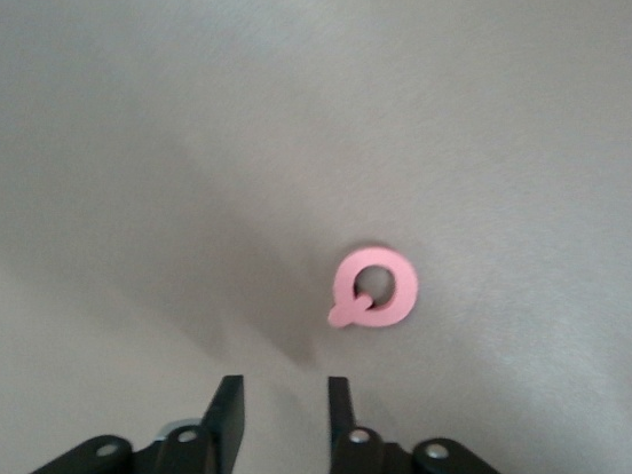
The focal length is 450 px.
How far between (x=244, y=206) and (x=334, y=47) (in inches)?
2.75

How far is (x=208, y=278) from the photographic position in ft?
0.608

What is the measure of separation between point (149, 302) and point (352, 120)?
4.46 inches

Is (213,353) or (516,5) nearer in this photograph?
(516,5)

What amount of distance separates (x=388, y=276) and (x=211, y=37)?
0.380ft

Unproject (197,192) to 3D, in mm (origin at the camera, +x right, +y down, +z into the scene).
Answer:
(-48, -18, 180)

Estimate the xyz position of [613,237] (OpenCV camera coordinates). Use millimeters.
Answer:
(115, 0, 172)

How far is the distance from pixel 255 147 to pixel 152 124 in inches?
1.67

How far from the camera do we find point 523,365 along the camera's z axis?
182mm

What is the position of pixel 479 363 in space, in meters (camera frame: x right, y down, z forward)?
(0.068, 0.053, 0.183)

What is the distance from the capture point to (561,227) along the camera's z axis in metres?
0.173

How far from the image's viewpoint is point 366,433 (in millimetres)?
117

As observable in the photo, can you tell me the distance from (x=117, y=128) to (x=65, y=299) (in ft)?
0.255

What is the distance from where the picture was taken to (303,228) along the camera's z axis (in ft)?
0.589

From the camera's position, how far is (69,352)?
19.5cm

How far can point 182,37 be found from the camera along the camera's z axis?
171mm

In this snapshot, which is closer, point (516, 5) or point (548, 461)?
point (516, 5)

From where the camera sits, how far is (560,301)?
0.177 m

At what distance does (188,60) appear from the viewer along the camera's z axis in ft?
0.566

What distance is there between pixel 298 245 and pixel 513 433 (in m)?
0.122
